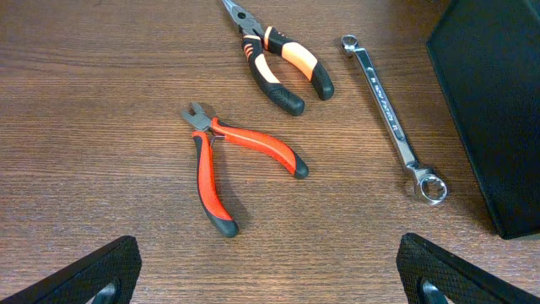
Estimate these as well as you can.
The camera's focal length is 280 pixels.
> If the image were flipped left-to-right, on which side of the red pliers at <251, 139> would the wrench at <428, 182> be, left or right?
left
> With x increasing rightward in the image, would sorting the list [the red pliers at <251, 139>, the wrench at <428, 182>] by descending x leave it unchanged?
no
